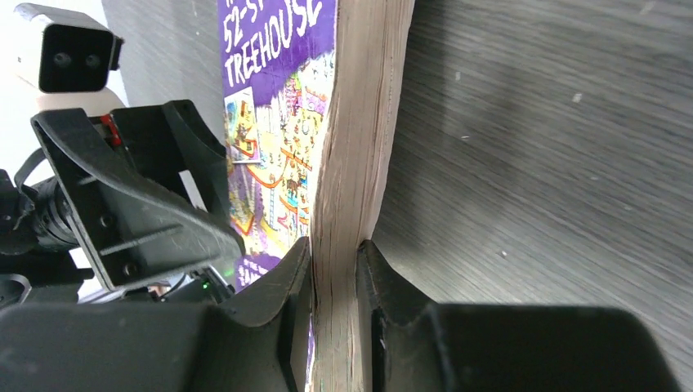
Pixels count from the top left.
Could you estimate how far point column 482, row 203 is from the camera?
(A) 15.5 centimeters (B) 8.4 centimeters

A

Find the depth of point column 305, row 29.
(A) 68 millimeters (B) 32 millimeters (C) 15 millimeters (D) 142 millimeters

D

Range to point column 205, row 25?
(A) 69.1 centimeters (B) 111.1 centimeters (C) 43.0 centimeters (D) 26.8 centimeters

D

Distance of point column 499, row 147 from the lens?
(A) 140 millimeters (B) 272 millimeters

A

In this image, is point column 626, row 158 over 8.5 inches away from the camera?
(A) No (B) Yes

A

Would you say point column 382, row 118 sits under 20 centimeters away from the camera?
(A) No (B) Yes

B

